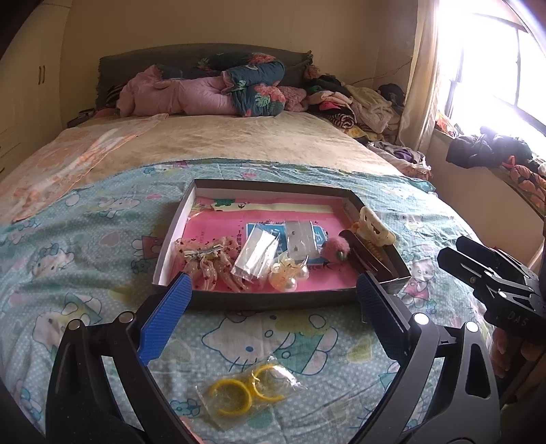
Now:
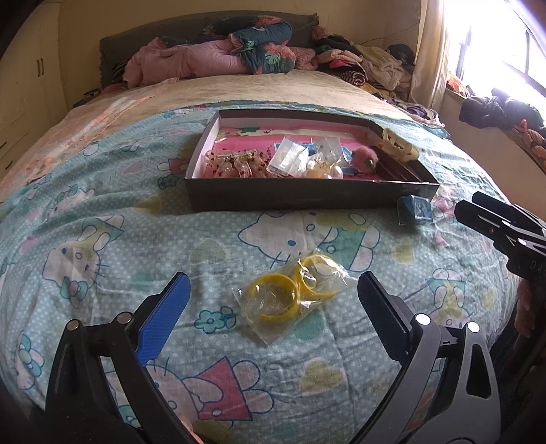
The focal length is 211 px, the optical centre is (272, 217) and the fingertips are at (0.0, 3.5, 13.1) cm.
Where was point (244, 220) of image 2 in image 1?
[207, 325]
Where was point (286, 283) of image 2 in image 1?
[241, 389]
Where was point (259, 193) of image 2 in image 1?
[222, 301]
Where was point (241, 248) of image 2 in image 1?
[204, 351]
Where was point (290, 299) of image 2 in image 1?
[243, 401]
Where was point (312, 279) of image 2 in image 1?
[263, 388]
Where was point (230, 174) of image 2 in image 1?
[196, 275]
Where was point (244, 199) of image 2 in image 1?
[207, 305]
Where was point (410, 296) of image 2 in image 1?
[358, 393]
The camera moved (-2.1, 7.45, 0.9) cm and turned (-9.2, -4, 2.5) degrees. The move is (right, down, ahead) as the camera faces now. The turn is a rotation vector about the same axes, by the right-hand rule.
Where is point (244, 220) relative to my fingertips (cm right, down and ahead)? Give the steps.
In image 1: (207, 325)
Lens distortion: too large to triangulate
Estimated depth ~ 19.1 cm
Right of the camera = (x - centre x) * depth / focal length = (244 - 272) * 19.1 / 211 = -2.5 cm
Down from the camera = (y - centre y) * depth / focal length = (220 - 217) * 19.1 / 211 = 0.3 cm
Offset = (right, down, depth) - fingertips = (-2.5, 0.3, 19.1) - (0.0, 3.5, 13.1) = (-2.5, -3.2, 6.0) cm
Between the fingers? no
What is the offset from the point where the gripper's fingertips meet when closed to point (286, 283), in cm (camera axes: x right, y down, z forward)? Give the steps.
In image 1: (241, 389)
Lens distortion: too large to triangulate
Estimated depth ~ 14.7 cm
Right of the camera ~ 1.0 cm
Down from the camera ~ 4.8 cm
Offset = (right, down, depth) - fingertips = (1.0, 4.8, 14.7) - (0.0, 3.5, 13.1) = (1.0, 1.3, 1.6) cm
Between the fingers? maybe
